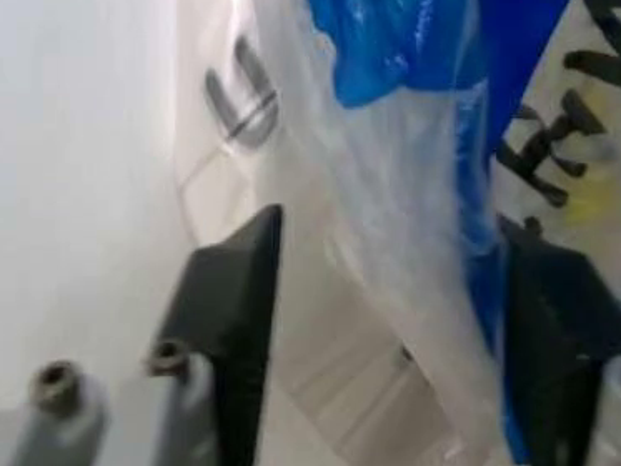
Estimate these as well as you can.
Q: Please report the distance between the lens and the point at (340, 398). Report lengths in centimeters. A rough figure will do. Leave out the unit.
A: 28
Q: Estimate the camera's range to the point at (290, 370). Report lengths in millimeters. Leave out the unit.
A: 264
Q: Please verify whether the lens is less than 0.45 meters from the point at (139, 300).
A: yes
